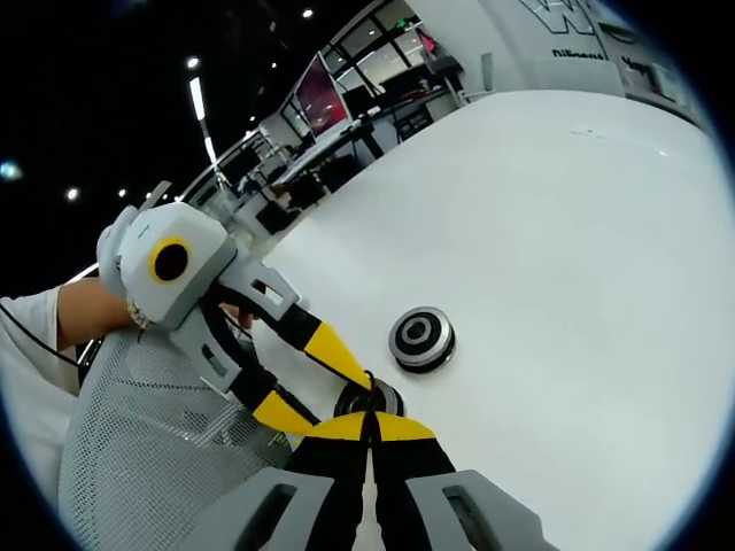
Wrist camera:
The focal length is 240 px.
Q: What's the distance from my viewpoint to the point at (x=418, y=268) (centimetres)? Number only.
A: 21.7
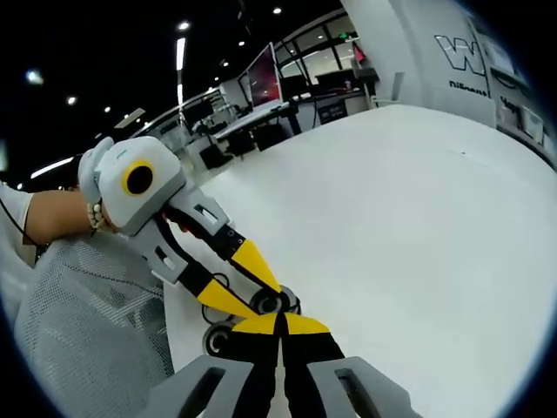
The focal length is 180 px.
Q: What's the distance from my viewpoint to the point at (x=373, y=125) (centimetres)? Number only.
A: 45.1
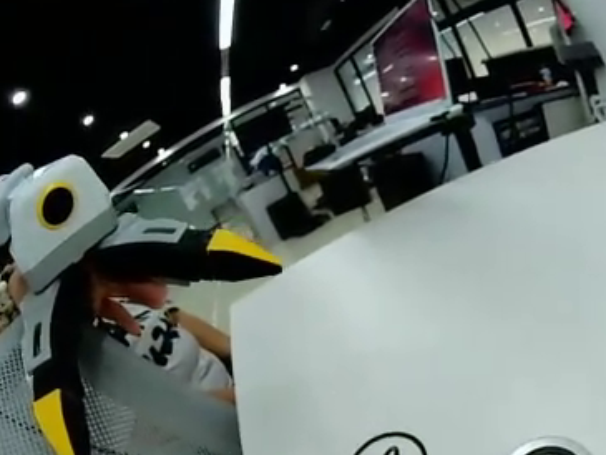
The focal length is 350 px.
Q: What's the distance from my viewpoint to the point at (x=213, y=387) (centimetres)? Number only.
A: 66.3
